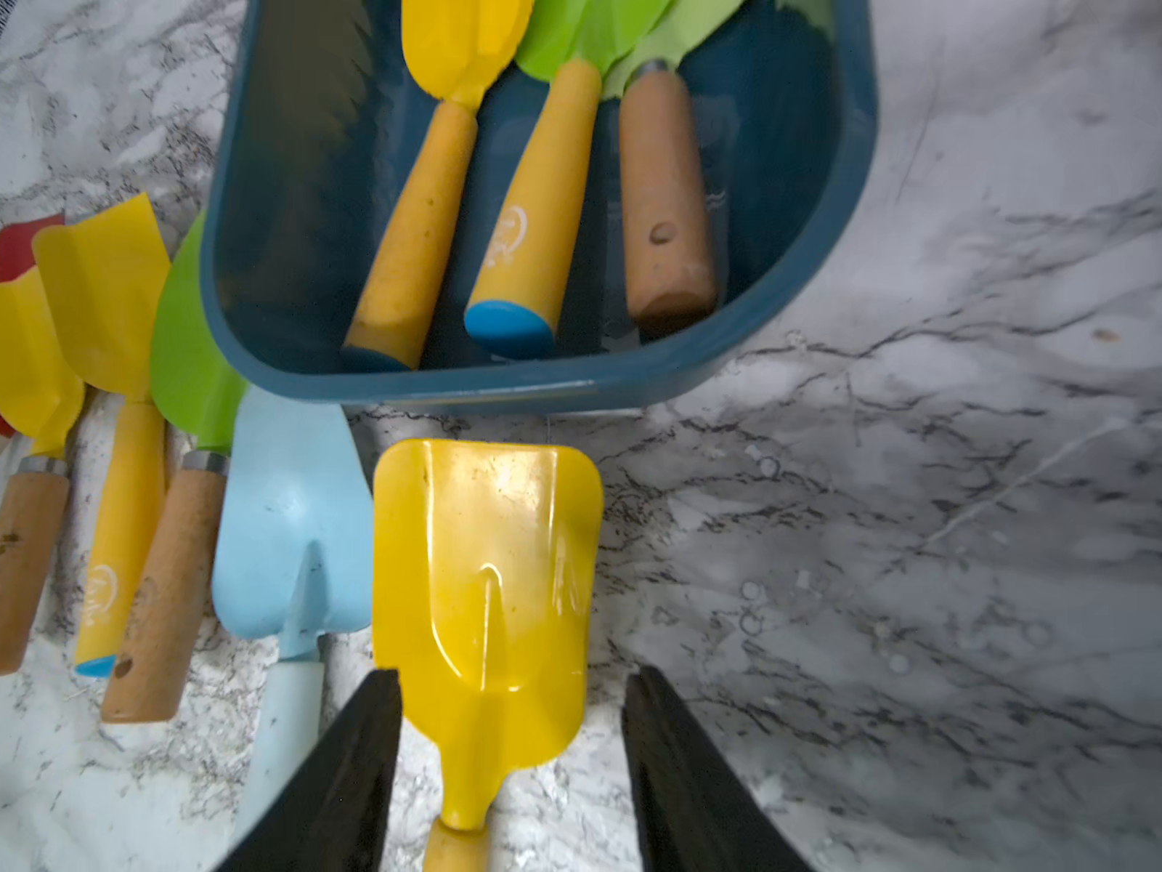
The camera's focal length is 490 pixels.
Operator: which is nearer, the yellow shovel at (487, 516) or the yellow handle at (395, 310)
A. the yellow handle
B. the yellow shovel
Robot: B
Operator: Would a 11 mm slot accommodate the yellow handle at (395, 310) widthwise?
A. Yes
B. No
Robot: B
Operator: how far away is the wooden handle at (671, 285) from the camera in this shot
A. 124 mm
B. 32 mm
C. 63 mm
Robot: A
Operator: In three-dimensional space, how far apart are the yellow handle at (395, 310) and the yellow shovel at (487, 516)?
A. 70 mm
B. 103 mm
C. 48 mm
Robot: A
